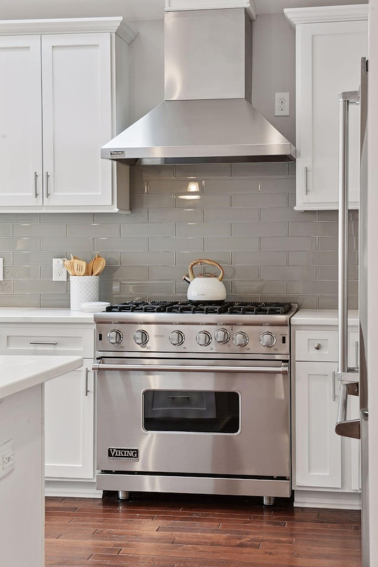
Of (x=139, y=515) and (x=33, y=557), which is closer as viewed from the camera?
(x=33, y=557)

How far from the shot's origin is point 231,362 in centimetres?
330

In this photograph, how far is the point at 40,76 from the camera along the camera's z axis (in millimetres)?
3746

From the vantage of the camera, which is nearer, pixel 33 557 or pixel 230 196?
pixel 33 557

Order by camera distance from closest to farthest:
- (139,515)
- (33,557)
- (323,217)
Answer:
(33,557) → (139,515) → (323,217)

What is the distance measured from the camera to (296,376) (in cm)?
330

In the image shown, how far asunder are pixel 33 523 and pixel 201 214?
2.36 m

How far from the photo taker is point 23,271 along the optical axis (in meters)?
4.13

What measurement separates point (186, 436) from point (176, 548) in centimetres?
61

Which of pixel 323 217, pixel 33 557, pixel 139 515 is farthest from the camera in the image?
pixel 323 217

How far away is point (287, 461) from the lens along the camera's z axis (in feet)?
10.7

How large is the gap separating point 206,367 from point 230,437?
0.36m

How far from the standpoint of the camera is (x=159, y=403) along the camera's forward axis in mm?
3385

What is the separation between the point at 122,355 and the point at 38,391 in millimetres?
1450

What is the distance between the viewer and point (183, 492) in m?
3.33

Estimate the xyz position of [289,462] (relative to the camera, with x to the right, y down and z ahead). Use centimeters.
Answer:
(49, 87, 328)

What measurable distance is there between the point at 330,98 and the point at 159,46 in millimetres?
1113

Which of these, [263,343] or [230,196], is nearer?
[263,343]

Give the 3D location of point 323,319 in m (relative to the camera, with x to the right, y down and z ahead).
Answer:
(0.65, 0.18, 3.25)

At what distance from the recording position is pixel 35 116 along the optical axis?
3.76 meters

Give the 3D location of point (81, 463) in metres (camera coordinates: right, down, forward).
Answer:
(-0.55, 0.92, 3.45)

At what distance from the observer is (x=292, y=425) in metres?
3.32

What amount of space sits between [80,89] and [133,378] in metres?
1.62
